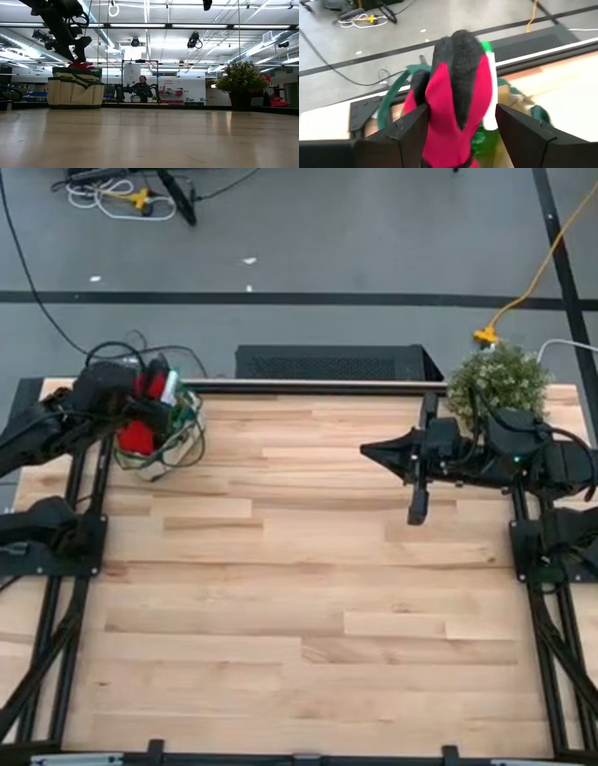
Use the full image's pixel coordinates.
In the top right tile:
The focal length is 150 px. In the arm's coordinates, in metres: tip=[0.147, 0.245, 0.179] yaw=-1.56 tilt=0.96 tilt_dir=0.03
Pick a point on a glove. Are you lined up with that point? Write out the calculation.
Glove: at (455, 102)
Spot straight below the gripper: (463, 111)
Error right in the picture ≈ -0.006 m
Error up in the picture ≈ 0.003 m
Picture right, in the arm's axes = (cos(yaw), sin(yaw)) = (cos(-1.56), sin(-1.56)) = (0.011, -1.000)
Picture up, in the arm's axes = (-sin(yaw), cos(yaw)) = (1.000, 0.011)
Move = error right × picture right + error up × picture up = -0.006 × (0.011, -1.000) + 0.003 × (1.000, 0.011) = (0.003, 0.006) m
Target = tip + move = (0.147, 0.245) + (0.003, 0.006) = (0.150, 0.251) m
Length of the move = √(0.003² + 0.006²) = 0.007 m
Lined up (within 0.02 m)? 0.007 < 0.02, so yes
